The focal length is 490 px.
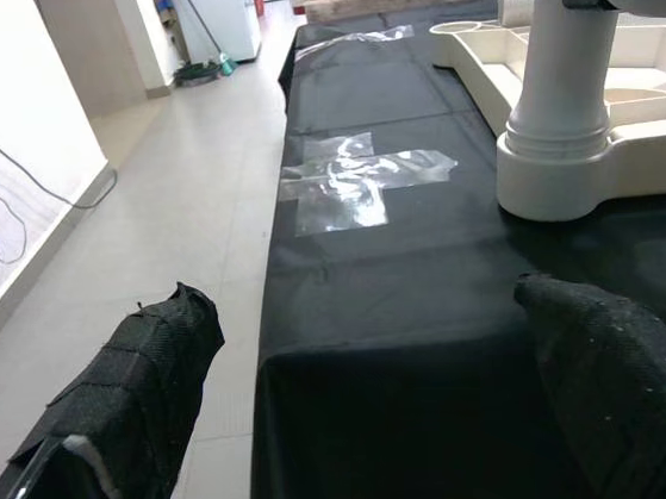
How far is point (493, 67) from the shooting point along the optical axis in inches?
19.43

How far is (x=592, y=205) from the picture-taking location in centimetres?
26.4

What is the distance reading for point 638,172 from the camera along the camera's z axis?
257 millimetres

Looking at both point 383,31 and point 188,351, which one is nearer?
point 188,351

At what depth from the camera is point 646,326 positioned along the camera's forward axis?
0.236 ft

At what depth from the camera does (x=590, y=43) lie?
0.218 meters

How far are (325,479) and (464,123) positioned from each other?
30.8cm

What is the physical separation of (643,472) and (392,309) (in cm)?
16.6

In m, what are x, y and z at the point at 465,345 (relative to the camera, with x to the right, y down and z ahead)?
(0.057, 0.042, 0.208)

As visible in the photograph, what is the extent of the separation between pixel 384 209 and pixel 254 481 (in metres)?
0.175

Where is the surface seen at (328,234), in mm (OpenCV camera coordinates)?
(-3, -8, 295)

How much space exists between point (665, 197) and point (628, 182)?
3.0cm

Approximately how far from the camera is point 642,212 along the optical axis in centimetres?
26.4

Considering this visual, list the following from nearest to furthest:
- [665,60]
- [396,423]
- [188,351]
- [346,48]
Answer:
1. [188,351]
2. [396,423]
3. [665,60]
4. [346,48]

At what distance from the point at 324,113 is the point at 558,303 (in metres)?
0.424

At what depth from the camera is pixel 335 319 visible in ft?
0.751

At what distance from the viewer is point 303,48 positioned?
2.459 ft

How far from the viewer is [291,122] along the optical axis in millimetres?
483

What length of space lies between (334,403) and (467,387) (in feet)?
0.193

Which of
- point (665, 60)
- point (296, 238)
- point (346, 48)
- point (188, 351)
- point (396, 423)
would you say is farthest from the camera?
point (346, 48)

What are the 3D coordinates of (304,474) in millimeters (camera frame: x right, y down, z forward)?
(-13, 107, 227)

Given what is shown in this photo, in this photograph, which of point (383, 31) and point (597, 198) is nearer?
point (597, 198)
